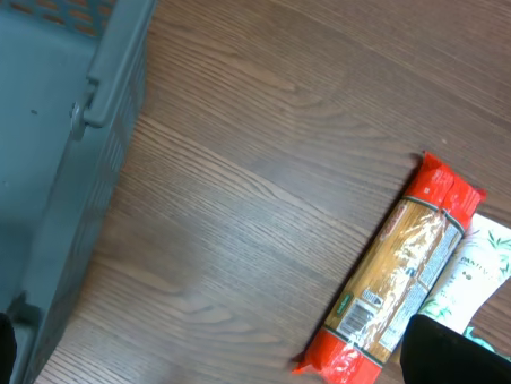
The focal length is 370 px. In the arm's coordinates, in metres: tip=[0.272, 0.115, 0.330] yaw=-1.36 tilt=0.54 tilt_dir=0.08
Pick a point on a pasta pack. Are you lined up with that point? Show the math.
Pasta pack: pixel (399, 278)
Going straight down, the gripper lands at: (179, 254)
Gap right in the picture: about 0.245 m
Gap up in the picture: about -0.022 m
Picture right, in the arm's axes = (cos(yaw), sin(yaw)) = (cos(-1.36), sin(-1.36)) = (0.209, -0.978)
Picture up, in the arm's axes = (-sin(yaw), cos(yaw)) = (0.978, 0.209)
Move = gap right * picture right + gap up * picture up = 0.245 * (0.209, -0.978) + (-0.022) * (0.978, 0.209) = (0.030, -0.244) m
New position = tip + move = (0.272, 0.115) + (0.030, -0.244) = (0.302, -0.129) m
Length of the move = sqrt(0.030^2 + (-0.244)^2) = 0.246 m
Lined up (within 0.02 m)? 0.246 >= 0.02, so no
